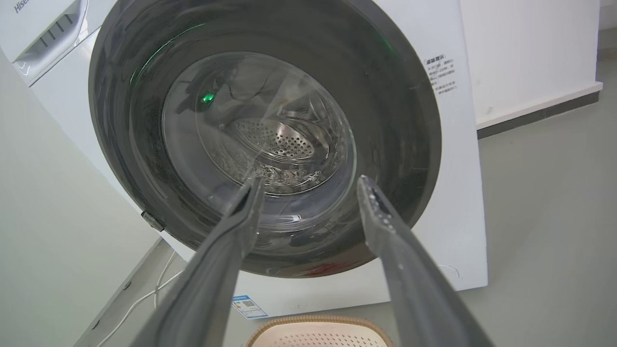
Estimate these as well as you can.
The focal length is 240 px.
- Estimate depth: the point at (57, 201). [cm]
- Around 93.4 centimetres.
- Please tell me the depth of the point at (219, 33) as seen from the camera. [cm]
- Around 26.8 centimetres.
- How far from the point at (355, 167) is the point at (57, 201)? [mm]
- Around 1233 millimetres.
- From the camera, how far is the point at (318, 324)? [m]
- Around 0.468 metres.
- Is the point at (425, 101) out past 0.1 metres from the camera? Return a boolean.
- True
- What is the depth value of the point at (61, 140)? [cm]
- Around 95.3 centimetres.
